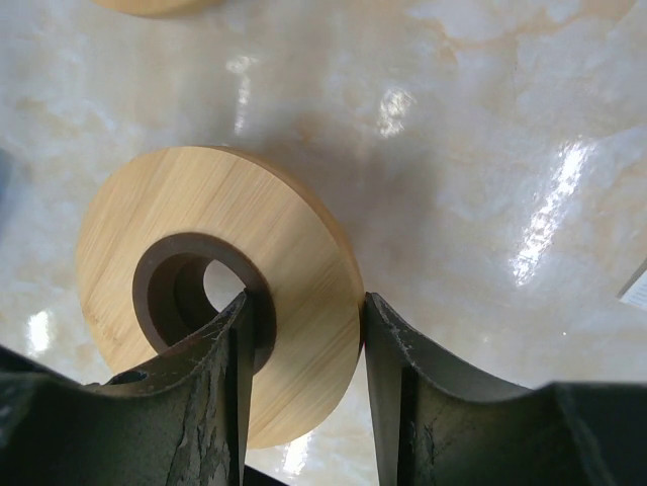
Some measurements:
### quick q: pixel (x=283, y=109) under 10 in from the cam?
yes

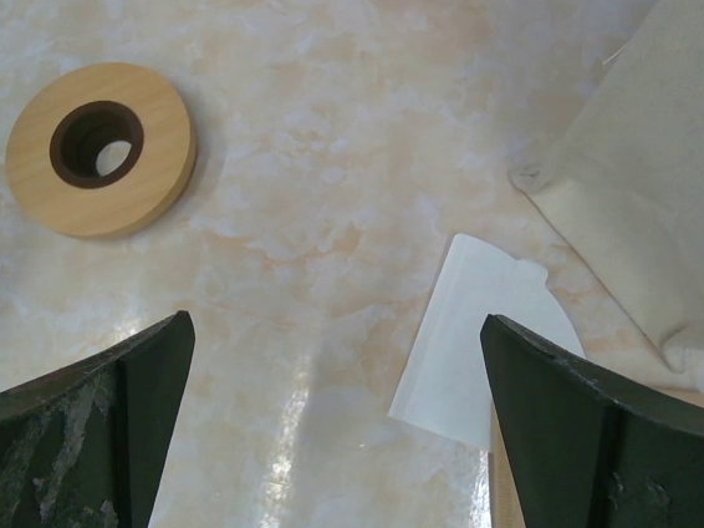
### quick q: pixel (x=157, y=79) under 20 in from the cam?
yes

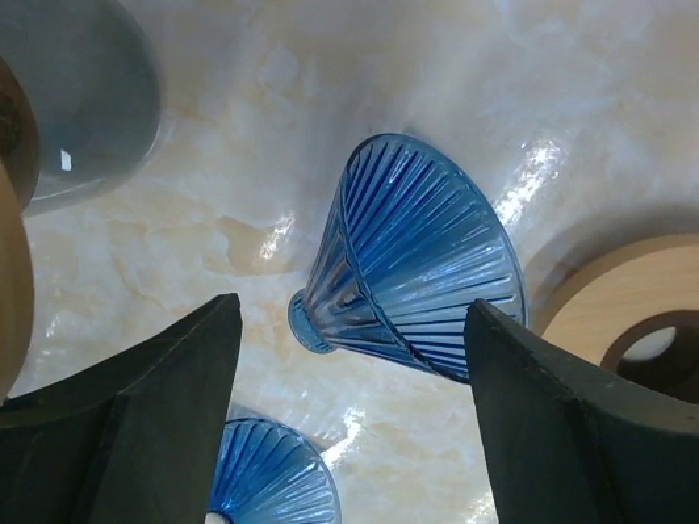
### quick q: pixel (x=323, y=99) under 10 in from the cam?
yes

